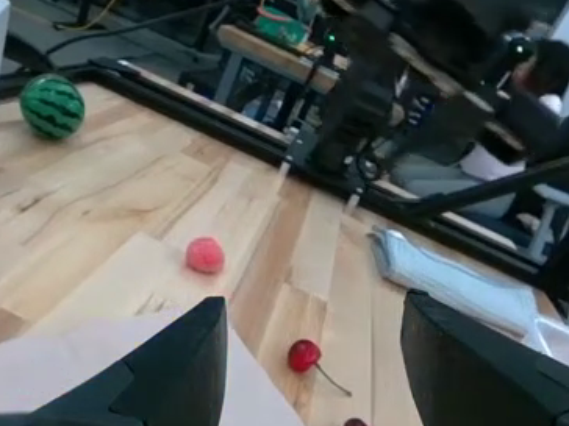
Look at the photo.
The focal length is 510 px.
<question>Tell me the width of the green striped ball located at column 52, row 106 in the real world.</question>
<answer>It's about 0.058 meters across.</answer>
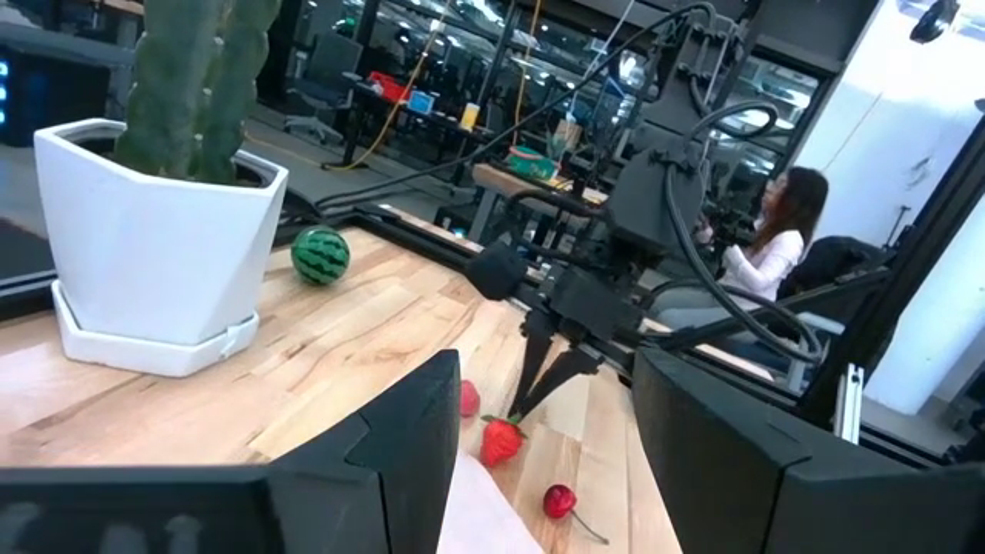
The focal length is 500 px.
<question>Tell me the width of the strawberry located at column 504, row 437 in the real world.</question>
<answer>It's about 0.030 meters across.</answer>
